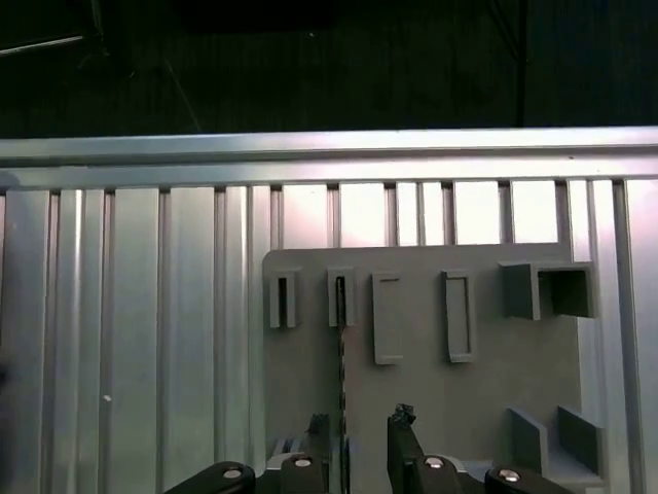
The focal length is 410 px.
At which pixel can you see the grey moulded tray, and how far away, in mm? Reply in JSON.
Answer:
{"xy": [432, 413], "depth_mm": 267}

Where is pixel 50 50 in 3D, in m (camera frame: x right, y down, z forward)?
(-0.778, -0.567, 1.132)

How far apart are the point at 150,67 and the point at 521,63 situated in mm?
993

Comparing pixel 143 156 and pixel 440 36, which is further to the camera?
pixel 440 36

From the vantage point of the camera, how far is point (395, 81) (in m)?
1.11

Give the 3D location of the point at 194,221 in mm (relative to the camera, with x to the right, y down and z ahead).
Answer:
(-92, -21, 284)

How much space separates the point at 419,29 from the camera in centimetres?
111.8

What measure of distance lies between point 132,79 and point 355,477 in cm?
121.0

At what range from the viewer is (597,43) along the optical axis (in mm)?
1119

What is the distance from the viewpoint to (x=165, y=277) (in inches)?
11.10

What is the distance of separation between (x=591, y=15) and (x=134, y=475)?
1.46 meters

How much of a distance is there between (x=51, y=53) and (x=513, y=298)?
4.531 feet

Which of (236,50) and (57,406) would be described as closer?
(57,406)

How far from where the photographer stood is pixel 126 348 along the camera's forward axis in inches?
10.94

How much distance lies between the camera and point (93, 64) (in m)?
1.13

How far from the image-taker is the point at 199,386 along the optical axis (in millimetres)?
276

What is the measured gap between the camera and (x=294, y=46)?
112.2 cm
